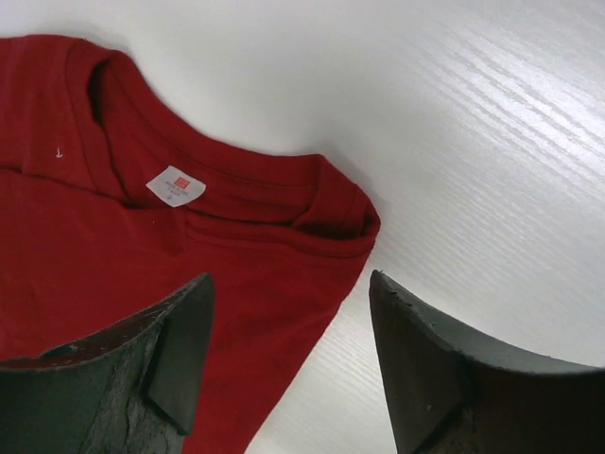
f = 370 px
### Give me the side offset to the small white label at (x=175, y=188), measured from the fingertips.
left by 7.3 centimetres

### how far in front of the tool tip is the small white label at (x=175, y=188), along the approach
about 8.2 centimetres

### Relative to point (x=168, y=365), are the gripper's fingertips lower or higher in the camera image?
higher

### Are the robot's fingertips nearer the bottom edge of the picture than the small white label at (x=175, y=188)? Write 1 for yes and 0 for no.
1

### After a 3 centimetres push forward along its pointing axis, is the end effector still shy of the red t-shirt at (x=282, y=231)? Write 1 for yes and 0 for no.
1

